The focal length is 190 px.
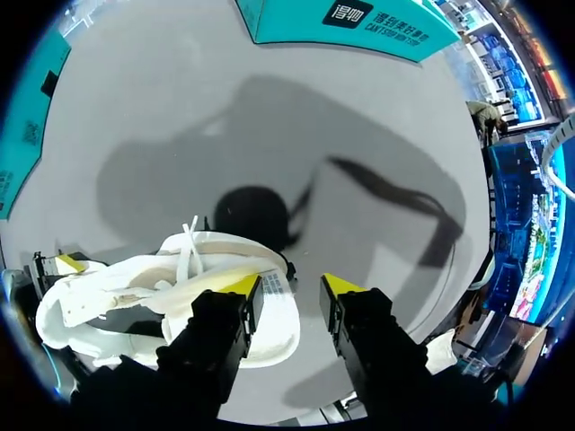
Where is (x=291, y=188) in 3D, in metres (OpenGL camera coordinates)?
(0.000, 0.019, -0.190)

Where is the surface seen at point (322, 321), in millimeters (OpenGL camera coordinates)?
(37, -140, -201)

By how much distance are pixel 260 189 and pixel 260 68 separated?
0.473 feet

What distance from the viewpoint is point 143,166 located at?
0.148m

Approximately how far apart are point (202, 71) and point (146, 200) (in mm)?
155

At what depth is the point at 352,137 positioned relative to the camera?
0.684 feet

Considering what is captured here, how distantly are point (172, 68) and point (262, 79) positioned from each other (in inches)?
4.60

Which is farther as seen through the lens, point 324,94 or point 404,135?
point 404,135

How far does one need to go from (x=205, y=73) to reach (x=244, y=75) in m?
0.047

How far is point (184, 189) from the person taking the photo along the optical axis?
0.162 metres

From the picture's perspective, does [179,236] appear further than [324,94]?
No

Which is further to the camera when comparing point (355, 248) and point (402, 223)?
point (402, 223)

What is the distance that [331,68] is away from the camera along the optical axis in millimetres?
201

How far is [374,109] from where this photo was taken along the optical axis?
219 mm

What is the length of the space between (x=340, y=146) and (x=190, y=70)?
0.655 feet

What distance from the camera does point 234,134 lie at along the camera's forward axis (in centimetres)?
17.3

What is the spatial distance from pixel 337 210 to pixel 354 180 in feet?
0.136

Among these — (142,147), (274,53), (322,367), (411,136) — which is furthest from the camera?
(411,136)

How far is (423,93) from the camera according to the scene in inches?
10.12

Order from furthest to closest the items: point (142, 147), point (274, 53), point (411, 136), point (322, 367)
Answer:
point (411, 136), point (322, 367), point (274, 53), point (142, 147)

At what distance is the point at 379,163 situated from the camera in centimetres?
21.9

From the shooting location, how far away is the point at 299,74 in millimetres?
190

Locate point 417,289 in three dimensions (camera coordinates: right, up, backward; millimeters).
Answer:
(213, -140, -249)
